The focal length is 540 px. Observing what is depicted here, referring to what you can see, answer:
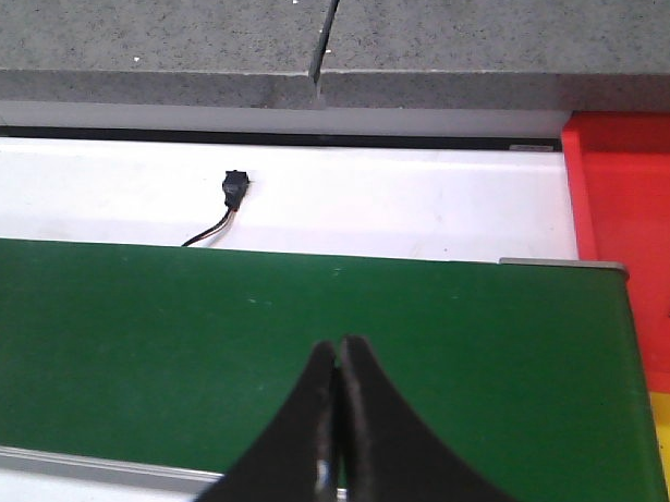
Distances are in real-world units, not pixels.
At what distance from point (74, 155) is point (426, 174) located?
1.212 ft

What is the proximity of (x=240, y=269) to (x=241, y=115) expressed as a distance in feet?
0.692

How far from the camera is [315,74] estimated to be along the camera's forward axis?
46.1 centimetres

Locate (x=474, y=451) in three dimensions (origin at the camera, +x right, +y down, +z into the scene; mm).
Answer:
(75, 108, 294)

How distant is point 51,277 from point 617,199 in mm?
454

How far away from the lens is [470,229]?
0.459m

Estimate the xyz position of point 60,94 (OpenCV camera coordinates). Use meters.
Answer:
(-0.267, -0.153, 0.522)

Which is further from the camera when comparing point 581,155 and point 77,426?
point 581,155

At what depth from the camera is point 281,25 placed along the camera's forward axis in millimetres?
501

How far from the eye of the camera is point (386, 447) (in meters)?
0.073

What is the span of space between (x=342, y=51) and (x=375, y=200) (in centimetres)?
13.4

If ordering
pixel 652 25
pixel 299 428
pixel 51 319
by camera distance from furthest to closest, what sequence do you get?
pixel 652 25
pixel 51 319
pixel 299 428

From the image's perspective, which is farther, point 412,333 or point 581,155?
point 581,155

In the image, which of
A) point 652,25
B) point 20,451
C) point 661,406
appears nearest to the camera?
point 20,451

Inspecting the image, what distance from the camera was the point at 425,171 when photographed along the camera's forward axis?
503 mm

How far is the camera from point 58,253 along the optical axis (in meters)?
0.402

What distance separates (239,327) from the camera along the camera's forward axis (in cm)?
35.1

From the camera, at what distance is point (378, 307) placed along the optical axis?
0.348m

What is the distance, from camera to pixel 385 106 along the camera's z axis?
1.549 ft

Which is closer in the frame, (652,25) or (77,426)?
(77,426)

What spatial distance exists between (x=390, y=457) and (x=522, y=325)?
28.3 centimetres

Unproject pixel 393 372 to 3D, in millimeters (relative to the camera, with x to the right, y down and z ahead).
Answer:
(35, 73, 322)

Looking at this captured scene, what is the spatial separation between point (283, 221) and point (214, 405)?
0.667 ft
